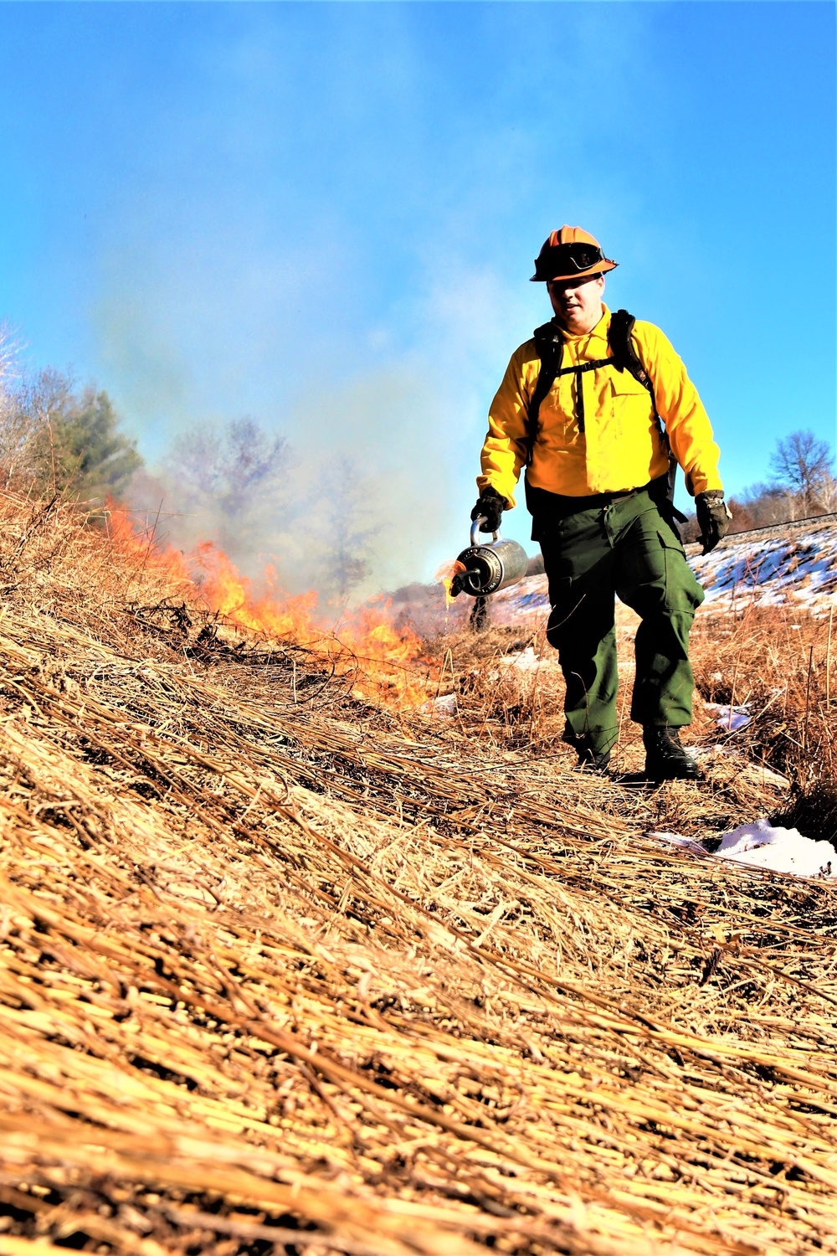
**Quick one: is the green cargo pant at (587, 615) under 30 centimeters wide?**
No.

